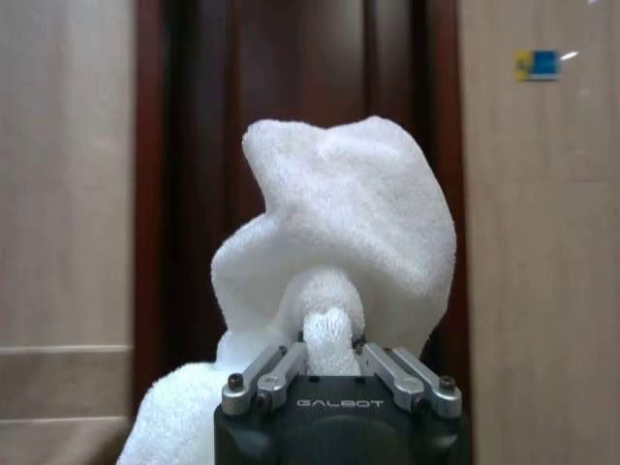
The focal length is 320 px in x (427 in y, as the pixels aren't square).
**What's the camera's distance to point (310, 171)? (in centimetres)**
22.2

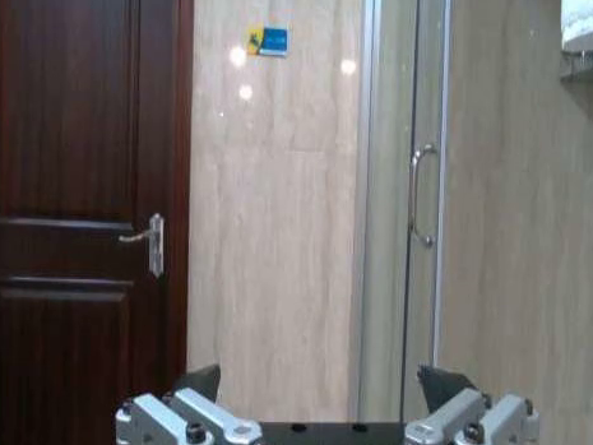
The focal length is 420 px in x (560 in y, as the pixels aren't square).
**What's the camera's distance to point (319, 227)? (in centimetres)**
127.8

